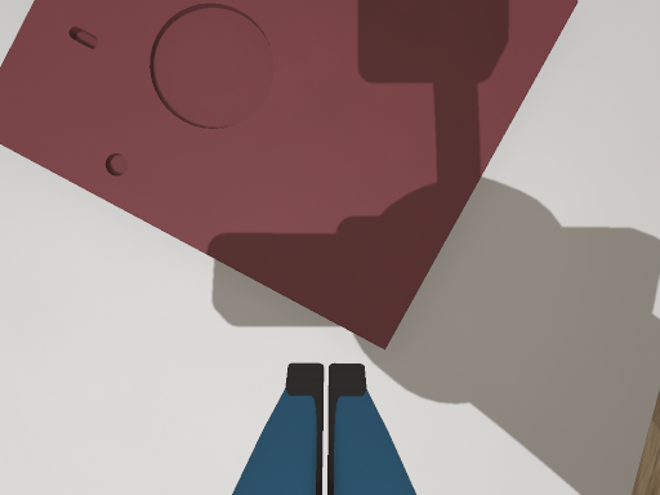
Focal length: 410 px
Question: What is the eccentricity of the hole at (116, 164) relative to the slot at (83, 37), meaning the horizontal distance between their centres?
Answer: 52 millimeters

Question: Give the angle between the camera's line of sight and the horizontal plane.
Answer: 87 degrees

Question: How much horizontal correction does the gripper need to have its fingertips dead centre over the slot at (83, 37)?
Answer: 148 millimeters

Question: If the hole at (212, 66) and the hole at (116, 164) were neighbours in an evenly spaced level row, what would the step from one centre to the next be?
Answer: 56 millimeters

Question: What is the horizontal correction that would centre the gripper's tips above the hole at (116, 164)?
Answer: 105 millimeters

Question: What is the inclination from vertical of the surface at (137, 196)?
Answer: 90 degrees

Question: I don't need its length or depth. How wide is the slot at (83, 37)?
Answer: 5 millimeters

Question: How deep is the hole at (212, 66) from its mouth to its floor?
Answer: 3 millimeters

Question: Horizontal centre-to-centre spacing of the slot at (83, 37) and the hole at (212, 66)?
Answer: 52 millimeters

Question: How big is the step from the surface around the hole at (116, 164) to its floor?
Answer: 4 millimeters

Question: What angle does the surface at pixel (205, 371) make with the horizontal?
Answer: 0 degrees

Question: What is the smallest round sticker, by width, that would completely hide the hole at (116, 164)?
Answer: 9 millimeters

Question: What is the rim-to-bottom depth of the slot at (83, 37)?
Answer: 5 millimeters

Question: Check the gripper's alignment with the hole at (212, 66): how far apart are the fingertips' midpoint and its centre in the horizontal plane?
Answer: 111 millimeters

